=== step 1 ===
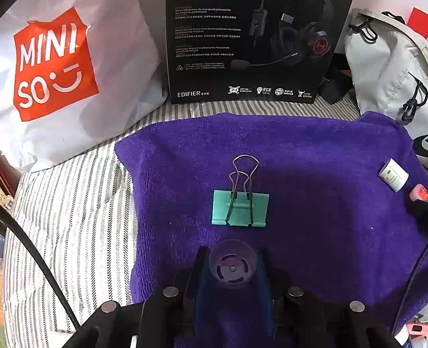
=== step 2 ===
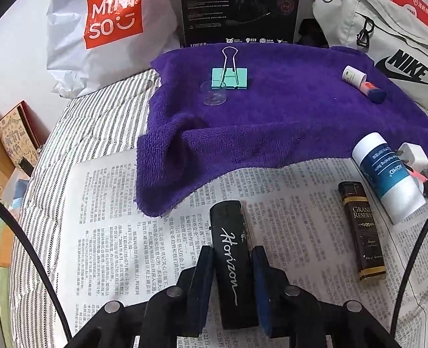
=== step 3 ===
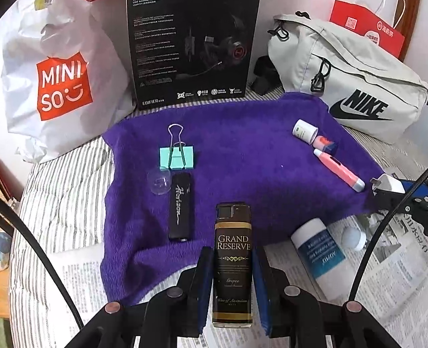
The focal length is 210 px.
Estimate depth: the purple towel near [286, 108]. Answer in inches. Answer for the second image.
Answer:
~8.0 in.
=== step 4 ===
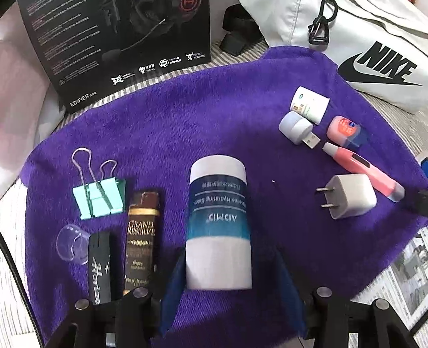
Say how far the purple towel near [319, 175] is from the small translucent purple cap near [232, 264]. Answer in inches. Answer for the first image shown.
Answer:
~5.3 in.
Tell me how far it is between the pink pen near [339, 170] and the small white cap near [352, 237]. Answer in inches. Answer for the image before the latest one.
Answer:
~4.0 in.
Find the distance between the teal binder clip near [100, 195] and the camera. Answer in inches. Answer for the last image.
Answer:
~5.4 in.
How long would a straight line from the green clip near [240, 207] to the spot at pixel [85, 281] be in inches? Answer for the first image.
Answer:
~5.6 in.
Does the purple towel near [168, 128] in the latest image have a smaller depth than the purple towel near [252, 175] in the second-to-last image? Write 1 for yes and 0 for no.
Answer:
1
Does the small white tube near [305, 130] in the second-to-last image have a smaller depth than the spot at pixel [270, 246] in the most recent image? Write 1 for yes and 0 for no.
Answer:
0
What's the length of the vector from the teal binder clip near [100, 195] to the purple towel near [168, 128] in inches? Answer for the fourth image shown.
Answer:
~3.4 in.
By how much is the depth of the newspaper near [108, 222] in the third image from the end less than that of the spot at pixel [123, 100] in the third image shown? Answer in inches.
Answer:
7.2 in.
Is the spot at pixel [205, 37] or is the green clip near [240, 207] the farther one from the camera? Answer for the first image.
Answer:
The spot at pixel [205, 37].
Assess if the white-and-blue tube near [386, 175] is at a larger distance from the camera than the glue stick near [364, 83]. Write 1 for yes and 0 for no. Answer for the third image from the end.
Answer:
0
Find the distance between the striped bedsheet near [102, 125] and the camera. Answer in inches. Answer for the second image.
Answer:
~8.9 in.
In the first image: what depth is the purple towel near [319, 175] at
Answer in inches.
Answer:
~7.4 in.
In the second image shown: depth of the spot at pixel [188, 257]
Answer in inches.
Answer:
~4.8 in.
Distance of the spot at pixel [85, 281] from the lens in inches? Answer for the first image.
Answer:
~5.0 in.
